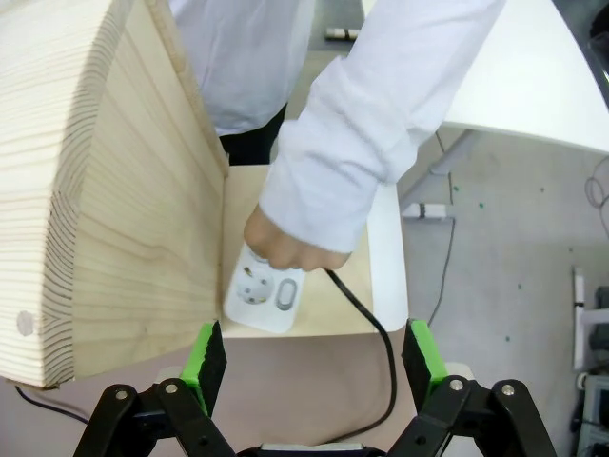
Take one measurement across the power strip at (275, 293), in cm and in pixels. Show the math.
True size: about 7.2 cm
Endpoints: (231, 280), (300, 301)
Size in pixels = sqrt((300 - 231)^2 + (301 - 280)^2) = 72 px
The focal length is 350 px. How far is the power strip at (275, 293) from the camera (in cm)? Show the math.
Depth = focal length * true size / size in pixels = 350 * 7.2 / 72 = 35.0 cm
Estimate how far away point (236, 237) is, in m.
0.39
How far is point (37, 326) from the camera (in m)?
0.08
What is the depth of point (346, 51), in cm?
162.9
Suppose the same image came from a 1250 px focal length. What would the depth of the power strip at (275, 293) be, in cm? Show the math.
Depth = focal length * true size / size in pixels = 1250 * 7.2 / 72 = 125.0 cm
